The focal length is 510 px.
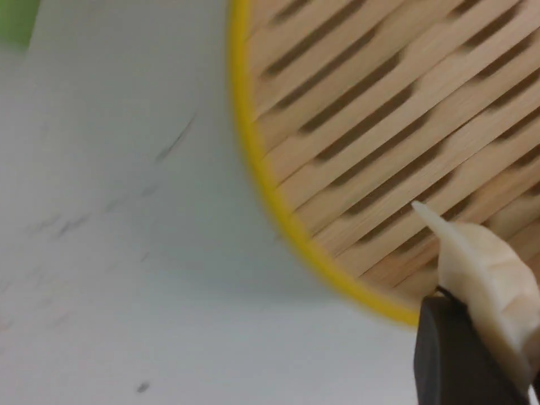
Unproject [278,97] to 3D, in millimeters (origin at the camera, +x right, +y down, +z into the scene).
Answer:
(4, -43, 209)

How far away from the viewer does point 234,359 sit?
0.258 meters

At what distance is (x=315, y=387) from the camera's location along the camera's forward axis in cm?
26.1

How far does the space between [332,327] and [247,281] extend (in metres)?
0.050

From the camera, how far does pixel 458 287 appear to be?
0.114 m

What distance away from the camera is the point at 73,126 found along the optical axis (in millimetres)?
238

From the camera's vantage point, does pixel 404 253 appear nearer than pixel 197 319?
Yes

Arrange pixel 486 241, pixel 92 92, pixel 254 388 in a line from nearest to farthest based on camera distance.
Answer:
pixel 486 241 < pixel 92 92 < pixel 254 388

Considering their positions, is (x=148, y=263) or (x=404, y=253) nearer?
(x=404, y=253)

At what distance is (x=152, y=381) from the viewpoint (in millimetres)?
259

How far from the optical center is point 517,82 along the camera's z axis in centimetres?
20.9

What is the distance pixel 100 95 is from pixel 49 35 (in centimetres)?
3.2

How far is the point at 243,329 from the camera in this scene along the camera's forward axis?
0.256 m

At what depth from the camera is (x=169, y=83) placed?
235 millimetres

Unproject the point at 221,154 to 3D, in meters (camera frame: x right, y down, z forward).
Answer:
(-0.023, -0.022, 0.241)

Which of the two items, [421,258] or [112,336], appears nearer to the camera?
[421,258]

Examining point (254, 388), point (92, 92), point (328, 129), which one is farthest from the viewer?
point (254, 388)

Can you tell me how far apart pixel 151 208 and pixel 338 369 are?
12.5 cm

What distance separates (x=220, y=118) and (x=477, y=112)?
0.114m

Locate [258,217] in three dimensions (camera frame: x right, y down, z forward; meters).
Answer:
(-0.006, 0.008, 0.247)

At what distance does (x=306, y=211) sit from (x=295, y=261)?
0.040m

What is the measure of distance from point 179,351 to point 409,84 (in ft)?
0.551

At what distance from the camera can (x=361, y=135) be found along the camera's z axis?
21.4cm
